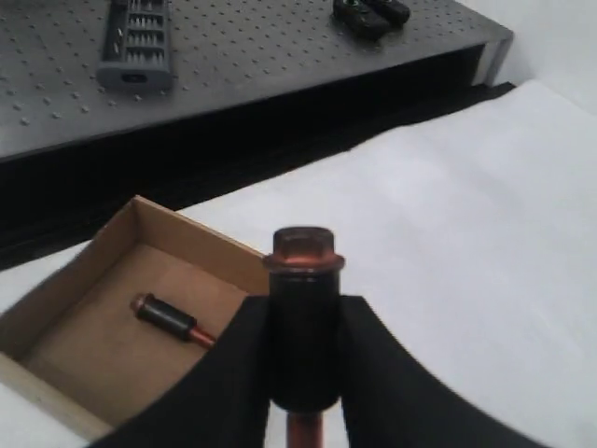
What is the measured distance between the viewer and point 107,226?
34.8cm

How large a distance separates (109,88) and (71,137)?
8.1 cm

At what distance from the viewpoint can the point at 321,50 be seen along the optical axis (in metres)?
0.578

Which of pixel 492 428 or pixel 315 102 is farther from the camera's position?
pixel 315 102

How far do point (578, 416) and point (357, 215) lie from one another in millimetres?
239

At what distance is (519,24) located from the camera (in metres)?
0.707

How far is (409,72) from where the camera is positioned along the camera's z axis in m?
0.611

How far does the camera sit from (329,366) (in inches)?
4.33

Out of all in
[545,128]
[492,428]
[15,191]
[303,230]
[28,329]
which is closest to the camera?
[492,428]

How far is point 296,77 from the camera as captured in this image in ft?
1.720

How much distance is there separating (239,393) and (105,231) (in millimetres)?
305

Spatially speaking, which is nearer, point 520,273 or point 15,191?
point 15,191

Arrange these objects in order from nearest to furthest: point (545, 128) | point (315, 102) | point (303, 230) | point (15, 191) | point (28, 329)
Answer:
point (303, 230), point (28, 329), point (15, 191), point (315, 102), point (545, 128)

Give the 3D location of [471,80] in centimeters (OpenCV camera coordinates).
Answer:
(27.0, -19.4, 72.7)

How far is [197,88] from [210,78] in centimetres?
2.4

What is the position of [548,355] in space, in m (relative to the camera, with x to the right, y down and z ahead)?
(0.203, 0.123, 0.379)

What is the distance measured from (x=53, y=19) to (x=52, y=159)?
236 millimetres

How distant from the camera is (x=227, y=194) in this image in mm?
463

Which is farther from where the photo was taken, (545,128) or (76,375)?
(545,128)

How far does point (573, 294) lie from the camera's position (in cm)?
42.9

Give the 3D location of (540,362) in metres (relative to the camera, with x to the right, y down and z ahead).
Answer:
(0.194, 0.127, 0.373)

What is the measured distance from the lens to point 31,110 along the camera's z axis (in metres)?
0.410

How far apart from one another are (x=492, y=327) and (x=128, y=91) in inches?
15.64
